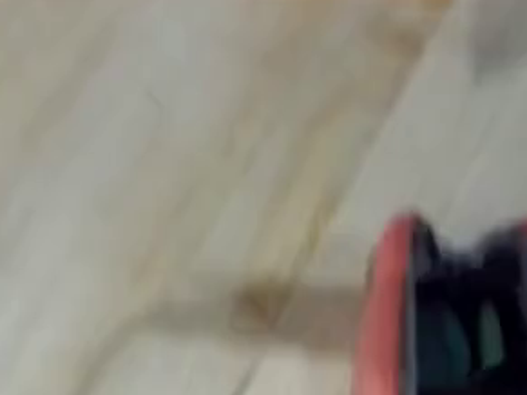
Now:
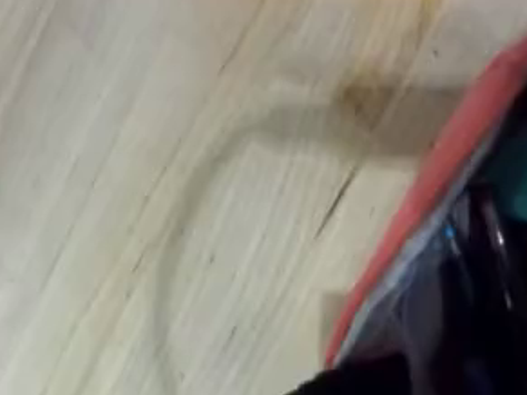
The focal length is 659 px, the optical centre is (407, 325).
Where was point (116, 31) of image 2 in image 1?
[30, 251]
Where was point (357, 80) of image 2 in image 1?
[256, 287]
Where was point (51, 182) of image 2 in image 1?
out of view
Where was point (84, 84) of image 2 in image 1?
out of view
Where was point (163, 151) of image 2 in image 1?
[71, 355]
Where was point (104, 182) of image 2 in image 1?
[7, 387]
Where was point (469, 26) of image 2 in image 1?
[352, 240]
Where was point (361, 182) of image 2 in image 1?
[264, 372]
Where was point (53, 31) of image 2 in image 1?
out of view
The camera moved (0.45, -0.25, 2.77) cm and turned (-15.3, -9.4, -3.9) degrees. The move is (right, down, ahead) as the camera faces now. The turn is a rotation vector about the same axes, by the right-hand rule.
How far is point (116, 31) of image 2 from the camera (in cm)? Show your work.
Same point in image 1: (30, 251)
Lens distortion: small
Without the rotation = (30, 251) rotated by (15.3, 9.4, 3.9) degrees = (154, 53)
Parallax in x = 154 - 116 = 38 px
Pixels from centre = 154 - 407 = -253 px
Depth = (focal length · move right - pixels from centre · move ahead) / parallax = (659 · 0.45 - (-253) · 2.77) / 38 = (296.55 - (-700.81)) / 38 = 997.36 / 38 = 26.2 cm
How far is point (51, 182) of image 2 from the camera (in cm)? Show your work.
Same point in image 1: out of view, so can't triangulate
Depth ≈ 27.6 cm
